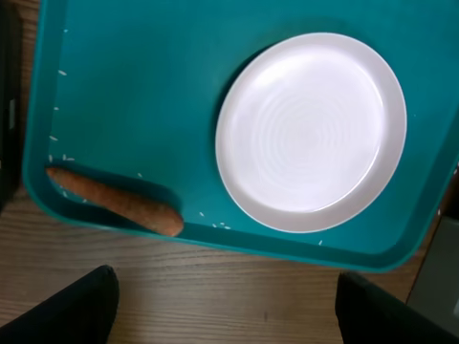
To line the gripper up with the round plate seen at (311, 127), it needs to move 8 cm right.
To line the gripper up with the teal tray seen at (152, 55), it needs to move 6 cm left.
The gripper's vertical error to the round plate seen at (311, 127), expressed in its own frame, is 2 cm down.
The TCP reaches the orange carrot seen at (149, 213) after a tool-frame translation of 7 cm left, 8 cm down and 16 cm forward.
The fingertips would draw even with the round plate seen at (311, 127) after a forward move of 22 cm.
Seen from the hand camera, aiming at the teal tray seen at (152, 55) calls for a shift up.
